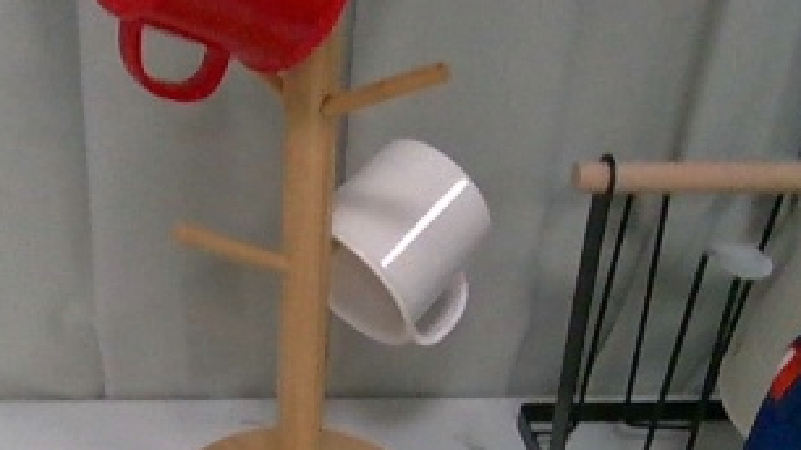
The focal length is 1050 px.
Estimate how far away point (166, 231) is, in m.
0.52
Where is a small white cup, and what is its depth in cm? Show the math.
Pixel: (412, 218)
Opposite edges: (406, 344), (413, 143)
Apparent size = √((413 - 406)² + (344 - 143)²) = 201 px
Physical size ≈ 9.0 cm
Depth = focal length × physical size / apparent size = 1050 × 9.0 / 201 = 47.0 cm
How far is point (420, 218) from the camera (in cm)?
45.1
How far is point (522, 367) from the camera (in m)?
0.60
